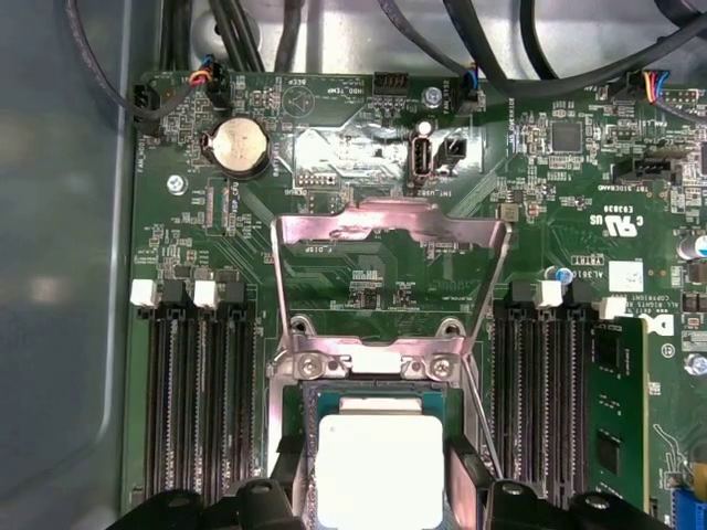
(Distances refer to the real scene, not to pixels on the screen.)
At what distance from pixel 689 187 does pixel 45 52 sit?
0.722 ft

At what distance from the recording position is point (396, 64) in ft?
0.590

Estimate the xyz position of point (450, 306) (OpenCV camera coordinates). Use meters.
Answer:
(0.036, 0.014, 0.162)

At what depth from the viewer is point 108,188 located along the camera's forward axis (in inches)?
5.93

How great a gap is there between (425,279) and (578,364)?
0.062 meters

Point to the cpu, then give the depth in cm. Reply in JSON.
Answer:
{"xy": [380, 470], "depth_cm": 13.7}

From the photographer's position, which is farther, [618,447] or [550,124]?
[550,124]

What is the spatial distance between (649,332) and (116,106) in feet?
0.695

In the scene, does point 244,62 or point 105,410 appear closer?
point 105,410

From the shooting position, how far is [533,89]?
155 millimetres

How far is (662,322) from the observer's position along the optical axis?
16.3 cm

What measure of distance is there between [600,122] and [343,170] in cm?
10.1

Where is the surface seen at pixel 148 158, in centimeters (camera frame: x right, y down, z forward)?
(-7.6, -4.1, 16.3)

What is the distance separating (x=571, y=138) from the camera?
165mm

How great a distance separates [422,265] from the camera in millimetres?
163

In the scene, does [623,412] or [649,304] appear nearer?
[623,412]

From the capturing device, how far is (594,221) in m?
0.165

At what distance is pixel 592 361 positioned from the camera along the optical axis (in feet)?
0.501
